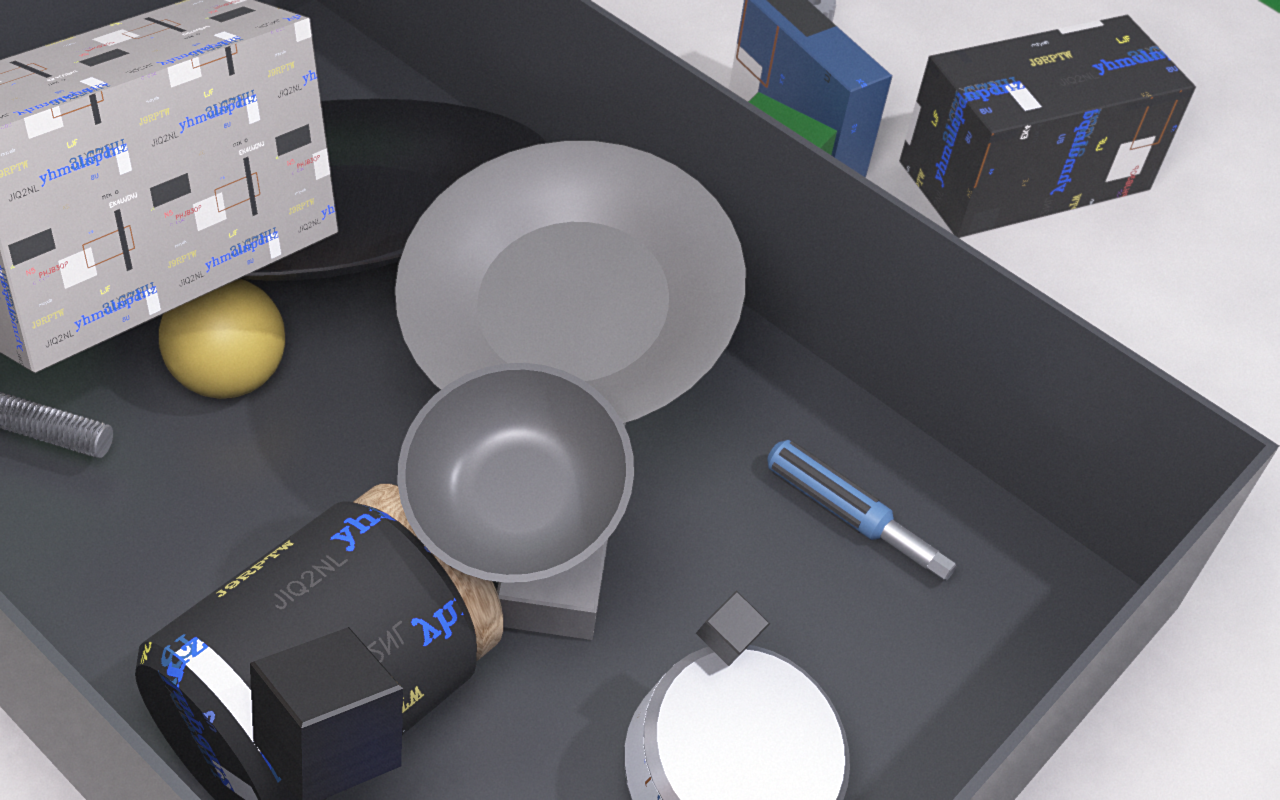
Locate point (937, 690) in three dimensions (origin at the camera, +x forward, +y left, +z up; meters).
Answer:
(0.704, -0.128, -0.125)

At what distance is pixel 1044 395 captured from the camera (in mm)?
727

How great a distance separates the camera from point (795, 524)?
755mm

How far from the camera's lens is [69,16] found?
0.842 m

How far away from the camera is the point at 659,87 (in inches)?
31.38

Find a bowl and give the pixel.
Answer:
[515,472]

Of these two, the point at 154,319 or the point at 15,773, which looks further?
the point at 154,319

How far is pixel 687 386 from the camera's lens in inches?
26.28

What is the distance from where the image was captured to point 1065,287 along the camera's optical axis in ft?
2.878

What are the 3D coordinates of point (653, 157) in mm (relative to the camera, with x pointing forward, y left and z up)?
(727, -6, 108)

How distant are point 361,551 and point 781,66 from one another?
40.9 centimetres

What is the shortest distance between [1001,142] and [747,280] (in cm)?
15.1

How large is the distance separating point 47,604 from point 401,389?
189 mm

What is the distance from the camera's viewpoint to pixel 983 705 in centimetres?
70.2

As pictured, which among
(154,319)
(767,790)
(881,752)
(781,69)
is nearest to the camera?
(767,790)

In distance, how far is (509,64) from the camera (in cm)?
87.3

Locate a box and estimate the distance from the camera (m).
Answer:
(812, 73), 0.873 m

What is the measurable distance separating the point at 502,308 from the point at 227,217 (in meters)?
0.121

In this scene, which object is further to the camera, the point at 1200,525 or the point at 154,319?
the point at 154,319
